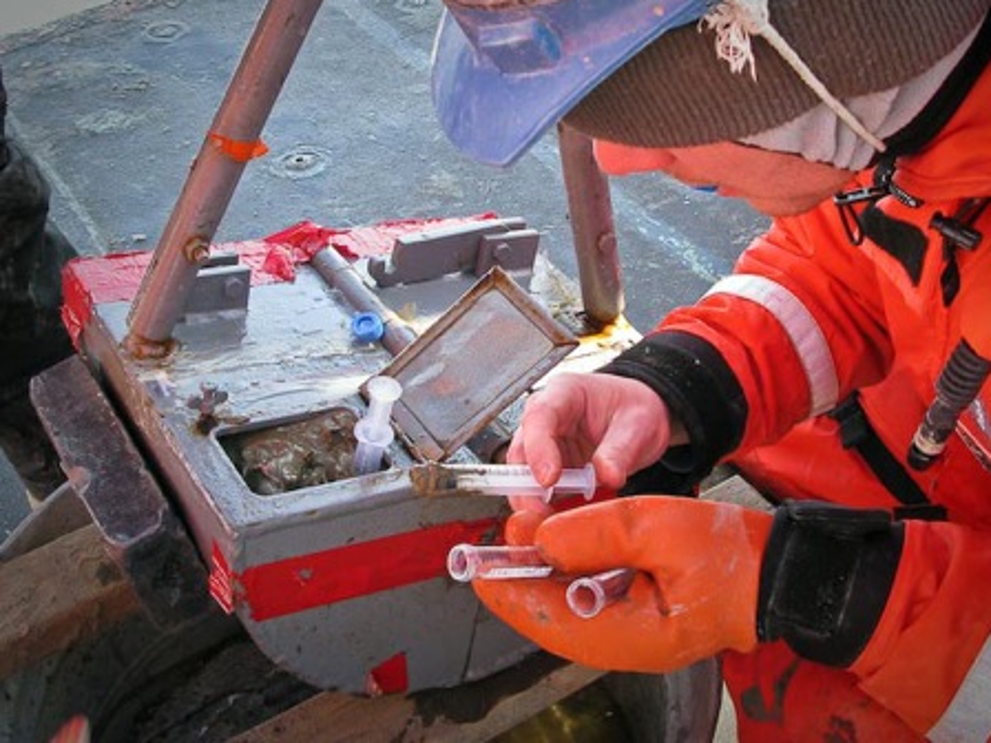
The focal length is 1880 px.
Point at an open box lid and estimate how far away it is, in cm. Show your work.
Location: (474, 365)
Edges: (403, 434), (536, 301)
Size in pixels = √((536 - 403)² + (434 - 301)²) = 188 px
Physical size ≈ 13.1 cm
Depth = focal length × physical size / size in pixels = 1880 × 13.1 / 188 = 131.0 cm
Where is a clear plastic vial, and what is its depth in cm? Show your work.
Location: (496, 562)
Edges: (447, 560), (551, 569)
Size in pixels = √((551 - 447)² + (569 - 560)²) = 104 px
Physical size ≈ 6.6 cm
Depth = focal length × physical size / size in pixels = 1880 × 6.6 / 104 = 119.3 cm
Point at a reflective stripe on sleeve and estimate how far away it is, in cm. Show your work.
Location: (795, 330)
Edges: (746, 275), (837, 399)
Size in pixels = √((837 - 746)² + (399 - 275)²) = 154 px
Physical size ≈ 11.2 cm
Depth = focal length × physical size / size in pixels = 1880 × 11.2 / 154 = 136.7 cm
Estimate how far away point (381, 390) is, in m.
1.269
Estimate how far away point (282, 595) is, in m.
1.217
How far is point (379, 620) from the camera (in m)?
1.283
